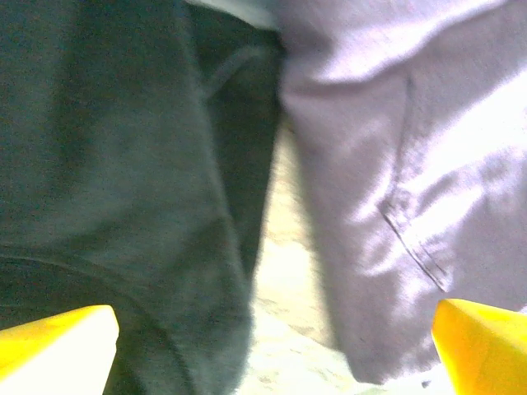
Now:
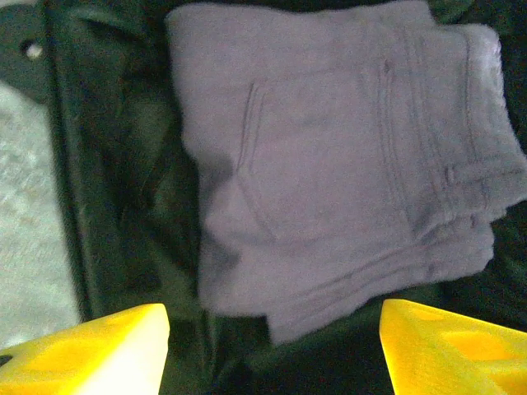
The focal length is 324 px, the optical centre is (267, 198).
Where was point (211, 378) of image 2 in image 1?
out of view
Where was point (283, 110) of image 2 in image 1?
out of view
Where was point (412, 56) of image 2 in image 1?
out of view
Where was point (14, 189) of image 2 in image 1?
out of view
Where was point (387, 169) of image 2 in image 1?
out of view
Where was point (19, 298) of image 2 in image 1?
out of view
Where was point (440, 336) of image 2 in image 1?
on the gripper
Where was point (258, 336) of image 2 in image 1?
out of view
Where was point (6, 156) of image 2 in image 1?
out of view
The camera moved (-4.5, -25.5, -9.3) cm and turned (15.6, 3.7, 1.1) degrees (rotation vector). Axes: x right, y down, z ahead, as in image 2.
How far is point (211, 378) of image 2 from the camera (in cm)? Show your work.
Match in image 1: out of view, so can't triangulate
Estimated depth ≈ 21.8 cm
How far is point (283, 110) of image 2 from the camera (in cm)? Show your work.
Match in image 1: out of view, so can't triangulate
Estimated depth ≈ 22.6 cm
